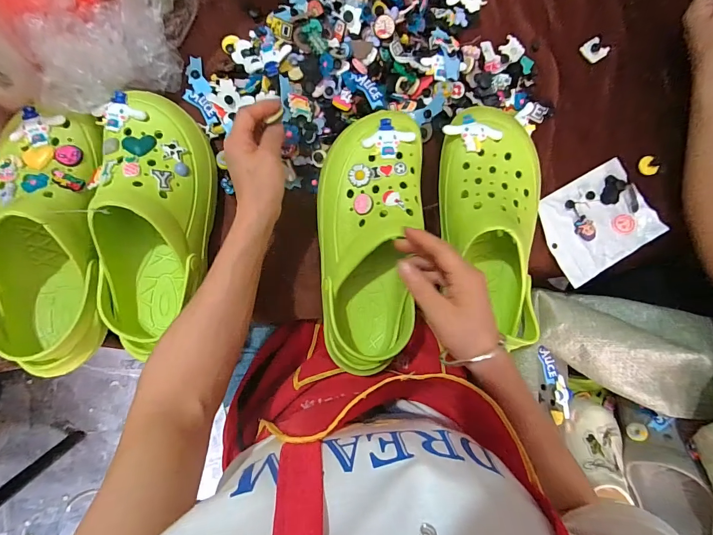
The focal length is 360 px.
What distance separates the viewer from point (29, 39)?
0.361 meters

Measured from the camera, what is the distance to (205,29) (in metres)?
0.472

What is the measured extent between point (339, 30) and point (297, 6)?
0.212 ft

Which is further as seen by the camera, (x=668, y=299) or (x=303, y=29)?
(x=668, y=299)

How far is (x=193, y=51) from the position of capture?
46.6 cm

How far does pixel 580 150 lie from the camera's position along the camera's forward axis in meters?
0.499

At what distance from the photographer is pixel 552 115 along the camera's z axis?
48.8 cm

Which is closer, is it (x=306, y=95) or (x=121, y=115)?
(x=121, y=115)

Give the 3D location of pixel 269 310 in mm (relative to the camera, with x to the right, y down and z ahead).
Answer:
(-124, 61, 519)

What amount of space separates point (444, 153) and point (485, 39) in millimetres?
191

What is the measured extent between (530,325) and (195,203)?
0.401 meters

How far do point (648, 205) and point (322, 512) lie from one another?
538 millimetres

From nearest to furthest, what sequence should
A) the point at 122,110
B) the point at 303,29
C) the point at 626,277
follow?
the point at 122,110 → the point at 303,29 → the point at 626,277

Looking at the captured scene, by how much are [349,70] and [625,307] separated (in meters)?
0.479

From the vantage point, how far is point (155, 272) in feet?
1.400

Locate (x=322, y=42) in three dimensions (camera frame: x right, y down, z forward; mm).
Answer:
(-41, -272, 441)

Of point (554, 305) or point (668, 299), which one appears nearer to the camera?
point (554, 305)

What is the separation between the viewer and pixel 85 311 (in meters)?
0.379

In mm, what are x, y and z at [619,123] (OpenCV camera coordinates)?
(362, -199, 502)

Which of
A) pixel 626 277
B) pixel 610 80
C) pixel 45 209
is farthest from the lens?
pixel 626 277

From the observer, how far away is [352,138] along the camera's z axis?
0.404m

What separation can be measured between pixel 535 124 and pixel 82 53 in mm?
518

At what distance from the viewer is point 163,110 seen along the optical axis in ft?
1.342
